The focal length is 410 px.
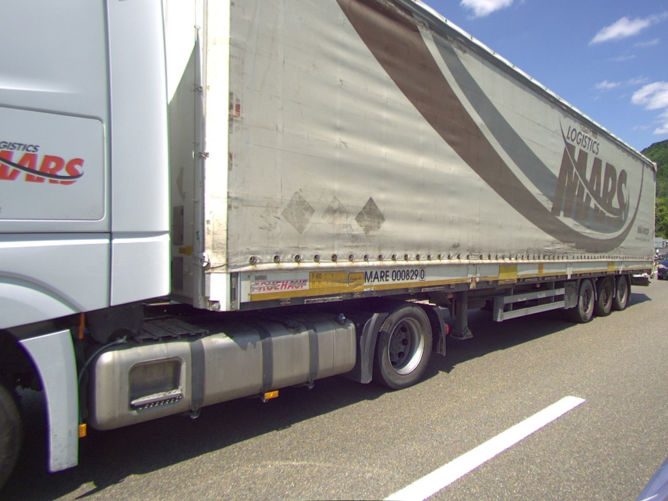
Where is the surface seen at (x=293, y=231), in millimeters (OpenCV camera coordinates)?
(-331, -146, 3408)

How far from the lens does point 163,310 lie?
183 inches

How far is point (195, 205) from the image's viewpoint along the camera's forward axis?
3038 millimetres

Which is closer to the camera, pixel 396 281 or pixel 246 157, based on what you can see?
pixel 246 157

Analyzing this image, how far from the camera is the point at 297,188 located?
11.3ft

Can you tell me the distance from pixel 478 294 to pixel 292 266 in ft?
13.6

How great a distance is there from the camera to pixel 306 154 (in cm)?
348

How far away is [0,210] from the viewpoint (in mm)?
2291

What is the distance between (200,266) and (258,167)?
990 mm

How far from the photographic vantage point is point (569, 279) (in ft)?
24.9

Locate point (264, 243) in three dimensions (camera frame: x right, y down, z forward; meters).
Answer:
(-0.54, -0.05, 3.23)

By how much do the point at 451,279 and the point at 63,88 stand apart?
4.02 m

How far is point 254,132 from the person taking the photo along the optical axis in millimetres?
3140

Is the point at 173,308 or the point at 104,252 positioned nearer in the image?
the point at 104,252

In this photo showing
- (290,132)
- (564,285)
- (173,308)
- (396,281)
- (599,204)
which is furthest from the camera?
(599,204)

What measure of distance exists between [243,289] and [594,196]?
779 cm

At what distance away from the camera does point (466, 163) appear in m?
5.06

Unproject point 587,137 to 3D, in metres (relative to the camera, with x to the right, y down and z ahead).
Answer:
(4.89, -2.09, 7.75)

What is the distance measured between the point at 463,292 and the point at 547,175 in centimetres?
248

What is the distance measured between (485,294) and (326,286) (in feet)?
12.9

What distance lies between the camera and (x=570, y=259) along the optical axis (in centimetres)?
730

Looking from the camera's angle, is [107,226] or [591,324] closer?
[107,226]

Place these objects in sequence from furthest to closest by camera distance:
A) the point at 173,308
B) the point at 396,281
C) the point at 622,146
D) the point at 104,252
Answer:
the point at 622,146 > the point at 173,308 > the point at 396,281 > the point at 104,252
